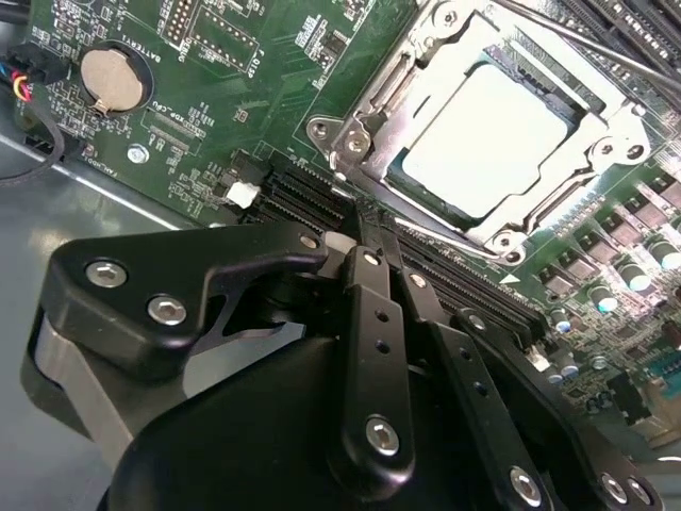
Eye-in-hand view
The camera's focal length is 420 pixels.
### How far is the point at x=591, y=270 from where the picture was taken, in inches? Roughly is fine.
The depth is 7 in.

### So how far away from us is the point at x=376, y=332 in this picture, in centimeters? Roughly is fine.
Estimated at 9 cm.

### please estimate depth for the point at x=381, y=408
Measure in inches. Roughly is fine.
I'd estimate 3 in.

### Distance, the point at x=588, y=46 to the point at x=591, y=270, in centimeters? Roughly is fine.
My estimate is 9 cm.

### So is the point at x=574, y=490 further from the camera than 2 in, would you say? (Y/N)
Y

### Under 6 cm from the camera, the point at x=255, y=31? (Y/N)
N

